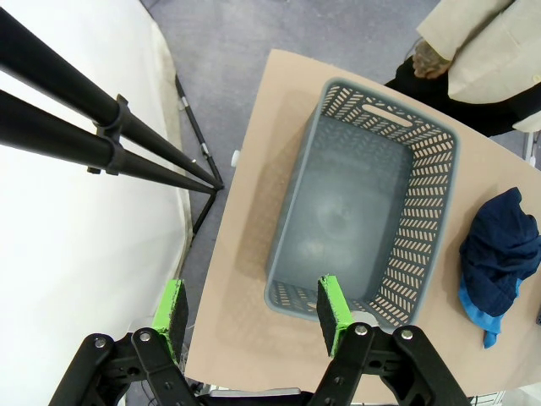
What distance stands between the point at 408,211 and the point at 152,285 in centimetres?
90.8

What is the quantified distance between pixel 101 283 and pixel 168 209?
1.648 ft

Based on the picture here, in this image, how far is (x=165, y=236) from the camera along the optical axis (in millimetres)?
1022

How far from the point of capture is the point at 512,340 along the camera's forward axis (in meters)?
0.547

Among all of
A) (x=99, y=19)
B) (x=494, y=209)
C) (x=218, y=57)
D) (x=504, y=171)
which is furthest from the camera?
(x=218, y=57)

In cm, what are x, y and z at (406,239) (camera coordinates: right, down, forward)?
(22.2, 5.6, 46.4)

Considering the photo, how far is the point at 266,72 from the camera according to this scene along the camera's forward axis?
0.482 m

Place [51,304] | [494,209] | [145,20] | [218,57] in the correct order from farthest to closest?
[218,57] → [145,20] → [494,209] → [51,304]

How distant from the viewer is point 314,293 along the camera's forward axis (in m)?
0.467

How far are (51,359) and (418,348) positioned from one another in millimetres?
631

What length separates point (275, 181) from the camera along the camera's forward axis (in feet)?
1.590

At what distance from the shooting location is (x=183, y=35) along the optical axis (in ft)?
4.387

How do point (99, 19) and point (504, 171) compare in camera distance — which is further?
point (99, 19)

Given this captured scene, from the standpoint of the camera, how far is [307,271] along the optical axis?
487 mm

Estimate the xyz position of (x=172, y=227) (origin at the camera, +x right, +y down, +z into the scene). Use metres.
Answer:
(-0.365, 0.085, 1.114)

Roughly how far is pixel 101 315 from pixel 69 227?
28.3 centimetres

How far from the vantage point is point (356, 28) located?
141.1cm

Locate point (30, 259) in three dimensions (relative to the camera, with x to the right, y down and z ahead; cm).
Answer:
(-37.6, 8.5, 37.2)

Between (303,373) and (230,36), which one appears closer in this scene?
(303,373)

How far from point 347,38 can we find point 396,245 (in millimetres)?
1329

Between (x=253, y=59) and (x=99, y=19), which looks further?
(x=253, y=59)

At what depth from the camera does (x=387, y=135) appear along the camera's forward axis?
1.609 feet

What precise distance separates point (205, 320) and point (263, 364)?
12.9 centimetres
